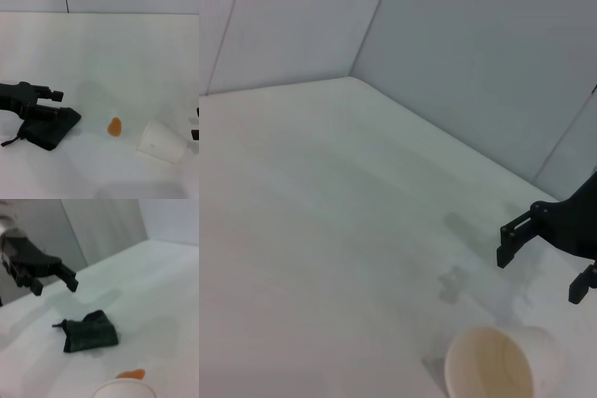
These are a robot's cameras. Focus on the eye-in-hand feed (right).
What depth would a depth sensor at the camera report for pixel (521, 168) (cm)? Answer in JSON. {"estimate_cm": 94.0}
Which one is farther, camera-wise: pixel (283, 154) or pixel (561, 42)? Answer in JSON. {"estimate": "pixel (561, 42)"}
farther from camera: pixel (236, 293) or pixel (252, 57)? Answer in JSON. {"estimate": "pixel (252, 57)"}
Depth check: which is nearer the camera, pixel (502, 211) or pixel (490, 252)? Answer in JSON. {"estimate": "pixel (490, 252)"}
